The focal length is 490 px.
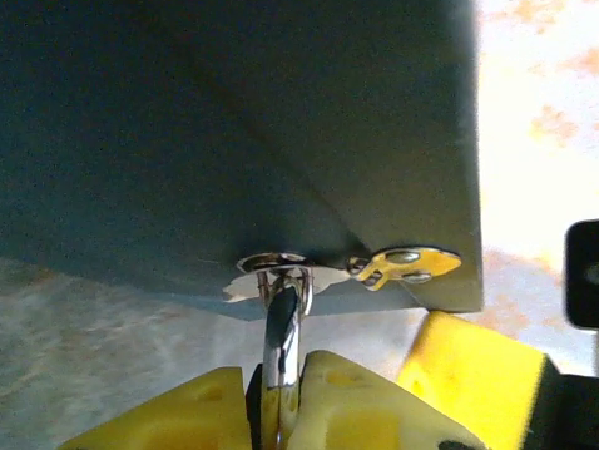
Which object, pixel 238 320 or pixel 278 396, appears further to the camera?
pixel 238 320

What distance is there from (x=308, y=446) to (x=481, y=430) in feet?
0.319

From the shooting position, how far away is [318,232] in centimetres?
8.5

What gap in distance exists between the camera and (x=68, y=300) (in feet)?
0.362

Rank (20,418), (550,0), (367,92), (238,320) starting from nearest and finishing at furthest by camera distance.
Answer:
1. (367,92)
2. (20,418)
3. (238,320)
4. (550,0)

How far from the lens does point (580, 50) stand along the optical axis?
54.8cm

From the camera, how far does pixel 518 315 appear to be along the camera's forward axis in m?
0.578

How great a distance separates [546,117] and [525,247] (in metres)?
0.149

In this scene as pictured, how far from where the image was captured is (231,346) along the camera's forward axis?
0.595ft

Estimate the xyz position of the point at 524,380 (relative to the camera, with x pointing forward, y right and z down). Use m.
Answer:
(0.157, 0.069, 0.048)

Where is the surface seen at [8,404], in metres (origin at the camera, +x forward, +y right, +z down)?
(0.096, -0.058, 0.036)

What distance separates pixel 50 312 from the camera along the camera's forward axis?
10.6cm

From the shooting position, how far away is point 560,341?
56.3 centimetres

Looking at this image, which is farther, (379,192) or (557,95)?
(557,95)

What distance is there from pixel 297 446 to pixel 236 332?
0.408ft

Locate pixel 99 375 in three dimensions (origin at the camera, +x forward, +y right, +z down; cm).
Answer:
(11.9, -4.9, 3.7)

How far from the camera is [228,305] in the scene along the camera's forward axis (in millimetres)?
150

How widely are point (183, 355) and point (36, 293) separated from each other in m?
0.060

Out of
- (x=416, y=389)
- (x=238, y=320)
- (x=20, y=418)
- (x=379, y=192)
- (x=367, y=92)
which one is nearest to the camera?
(x=367, y=92)

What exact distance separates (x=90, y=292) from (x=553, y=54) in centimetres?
59.1

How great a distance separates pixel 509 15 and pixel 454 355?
553 millimetres

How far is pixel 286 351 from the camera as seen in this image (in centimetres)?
8.0

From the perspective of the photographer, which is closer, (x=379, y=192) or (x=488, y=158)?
(x=379, y=192)
